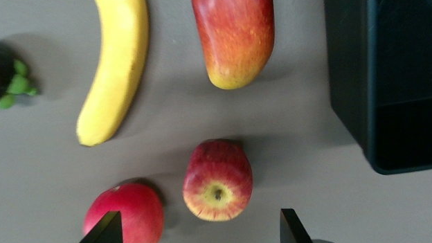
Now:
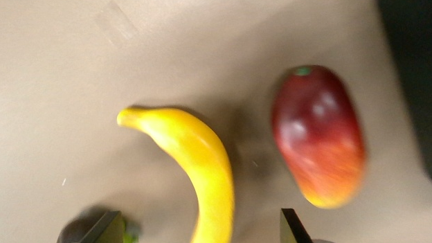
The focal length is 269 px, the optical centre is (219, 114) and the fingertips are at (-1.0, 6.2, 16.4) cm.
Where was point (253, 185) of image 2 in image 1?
[167, 63]
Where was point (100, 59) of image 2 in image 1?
out of view
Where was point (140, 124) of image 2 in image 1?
out of view
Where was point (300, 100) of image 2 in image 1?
out of view
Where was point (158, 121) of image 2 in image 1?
out of view
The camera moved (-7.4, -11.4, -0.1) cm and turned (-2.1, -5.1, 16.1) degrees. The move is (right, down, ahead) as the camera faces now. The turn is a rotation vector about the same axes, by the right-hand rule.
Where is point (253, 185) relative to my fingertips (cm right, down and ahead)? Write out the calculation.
Match in image 1: (167, 63)
Lens distortion: small
Without the rotation = (167, 63) rotated by (2.1, 5.1, -16.1) degrees = (178, 67)
Disparity in y = 67 - 185 = -118 px
Pixels from centre = 67 - 114 = -47 px
Depth = (focal length * move down - pixels from centre * move ahead) / disparity = (269 * (-11.4) - (-47) * (-0.1)) / (-118) = (-3066.6 - 4.7) / (-118) = -3071.3 / (-118) = 26.0 cm
Right of the camera = (x - centre x) * depth / focal length = (253 - 219) * 26.0 / 269 = 3.3 cm
Down from the camera = (y - centre y) * depth / focal length = (185 - 114) * 26.0 / 269 = 6.9 cm
From the fingertips = (right, down, depth) - fingertips = (3.3, 6.9, 26.0) - (-1.0, 6.2, 16.4) = (4.3, 0.7, 9.6) cm
If I closed now, would that point be between the fingertips? no
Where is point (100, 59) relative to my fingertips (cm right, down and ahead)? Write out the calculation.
Match in image 1: out of view, so can't triangulate
Depth: about 21.7 cm
Right of the camera = (x - centre x) * depth / focal length = (100 - 219) * 21.7 / 269 = -9.6 cm
Down from the camera = (y - centre y) * depth / focal length = (59 - 114) * 21.7 / 269 = -4.4 cm
From the fingertips = (right, down, depth) - fingertips = (-9.6, -4.4, 21.7) - (-1.0, 6.2, 16.4) = (-8.6, -10.6, 5.3) cm
If I closed now, would that point be between the fingertips? no
